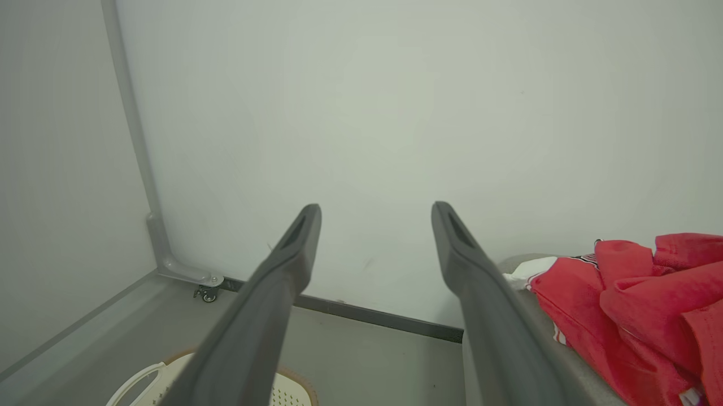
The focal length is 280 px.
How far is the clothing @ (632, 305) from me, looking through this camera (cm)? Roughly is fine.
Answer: 24cm.
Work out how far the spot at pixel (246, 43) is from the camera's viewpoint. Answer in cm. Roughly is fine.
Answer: 54cm.
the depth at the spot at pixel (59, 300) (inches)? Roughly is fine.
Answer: 22in.
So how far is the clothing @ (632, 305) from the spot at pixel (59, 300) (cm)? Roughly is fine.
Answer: 95cm.
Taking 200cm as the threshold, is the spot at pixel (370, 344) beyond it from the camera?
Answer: No.
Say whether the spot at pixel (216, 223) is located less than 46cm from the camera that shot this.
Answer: No.
